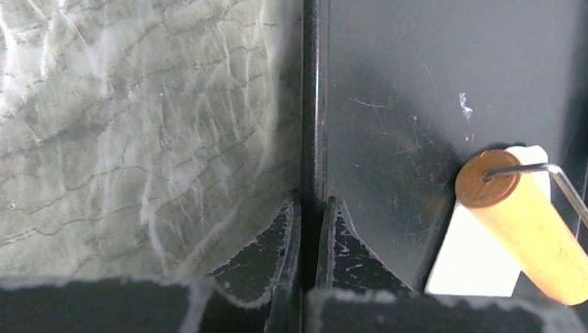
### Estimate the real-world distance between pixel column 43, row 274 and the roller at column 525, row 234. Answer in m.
approx 0.176 meters

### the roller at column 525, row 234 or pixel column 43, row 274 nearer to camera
Looks like pixel column 43, row 274.

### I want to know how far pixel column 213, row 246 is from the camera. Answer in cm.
Approximately 14.6 centimeters.

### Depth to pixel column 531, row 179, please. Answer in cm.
Its depth is about 18.1 centimeters.

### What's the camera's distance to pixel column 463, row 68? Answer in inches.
7.3 inches or so.

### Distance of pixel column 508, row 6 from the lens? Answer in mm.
I'd estimate 191 millimeters.

